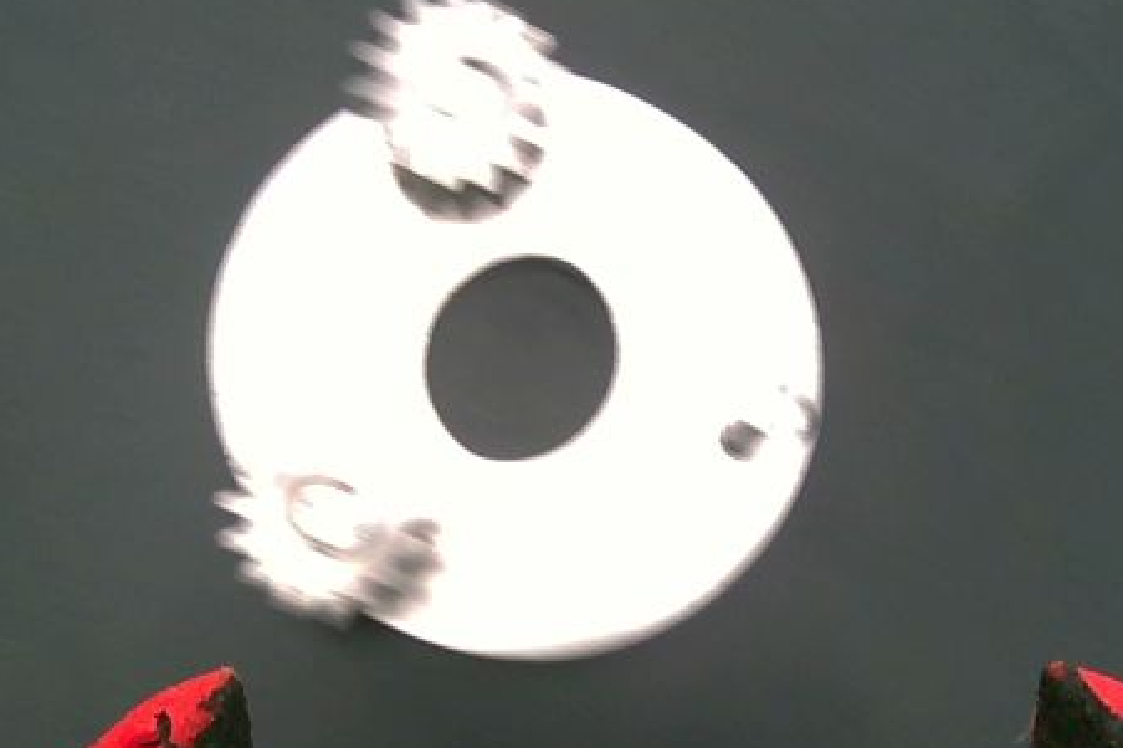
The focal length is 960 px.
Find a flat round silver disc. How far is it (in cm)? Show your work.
Pixel: (624, 535)
Edge pixels: (311, 134), (733, 577)
Apparent size = sqrt((733 - 311)^2 + (577 - 134)^2) = 612 px
Actual size: about 14.3 cm
Depth = focal length * actual size / apparent size = 960 * 14.3 / 612 = 22.4 cm
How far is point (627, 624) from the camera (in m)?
0.22
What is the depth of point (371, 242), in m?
0.22
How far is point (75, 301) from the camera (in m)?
0.22
